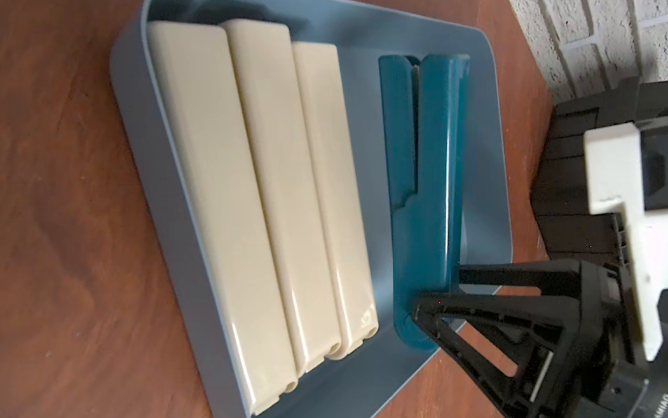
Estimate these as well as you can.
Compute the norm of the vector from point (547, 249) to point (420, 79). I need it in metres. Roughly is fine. Looks like 0.45 metres.
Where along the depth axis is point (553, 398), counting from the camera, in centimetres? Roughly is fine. 17 centimetres, roughly.
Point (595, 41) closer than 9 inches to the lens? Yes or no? no
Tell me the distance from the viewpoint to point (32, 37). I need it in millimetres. 170 millimetres.
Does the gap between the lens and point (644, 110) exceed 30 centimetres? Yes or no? yes
